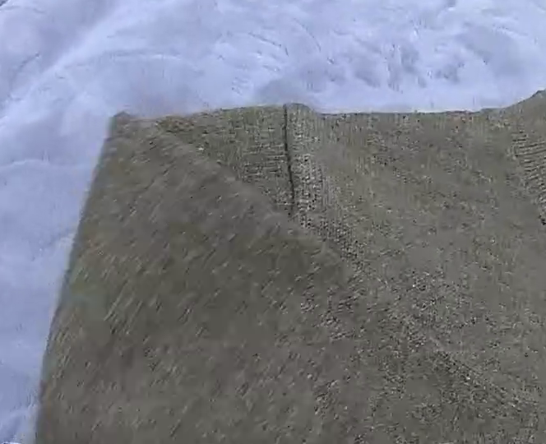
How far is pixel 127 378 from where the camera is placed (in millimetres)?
103

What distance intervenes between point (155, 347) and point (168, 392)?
1.1 centimetres

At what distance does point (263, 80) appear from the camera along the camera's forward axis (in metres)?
0.18

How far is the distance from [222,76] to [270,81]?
0.056 feet

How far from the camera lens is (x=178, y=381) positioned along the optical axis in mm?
103

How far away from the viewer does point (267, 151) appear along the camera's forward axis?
14.3 cm

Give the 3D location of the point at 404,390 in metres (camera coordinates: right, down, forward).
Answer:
(0.032, 0.038, 0.112)

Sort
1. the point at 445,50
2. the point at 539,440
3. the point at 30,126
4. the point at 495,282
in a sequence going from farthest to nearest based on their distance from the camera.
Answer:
the point at 445,50 > the point at 30,126 > the point at 495,282 > the point at 539,440

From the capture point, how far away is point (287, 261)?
123 mm

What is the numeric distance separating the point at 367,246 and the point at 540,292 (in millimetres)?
56

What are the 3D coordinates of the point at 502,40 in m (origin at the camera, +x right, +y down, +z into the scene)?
(0.104, -0.086, 0.206)

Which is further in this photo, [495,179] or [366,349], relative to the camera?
[495,179]

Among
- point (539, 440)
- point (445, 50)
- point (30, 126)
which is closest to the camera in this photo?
point (539, 440)

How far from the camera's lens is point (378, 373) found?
0.370ft

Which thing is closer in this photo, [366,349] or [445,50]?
[366,349]

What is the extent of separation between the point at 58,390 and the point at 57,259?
4.1cm

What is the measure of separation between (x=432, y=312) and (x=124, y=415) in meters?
0.08

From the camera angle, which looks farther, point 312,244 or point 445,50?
point 445,50

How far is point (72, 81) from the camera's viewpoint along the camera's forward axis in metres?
0.17

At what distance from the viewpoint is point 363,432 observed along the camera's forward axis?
0.10 meters

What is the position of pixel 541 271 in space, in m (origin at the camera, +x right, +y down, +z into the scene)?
(0.082, 0.012, 0.139)

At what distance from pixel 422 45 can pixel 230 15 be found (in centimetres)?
7.8

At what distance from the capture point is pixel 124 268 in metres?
0.12
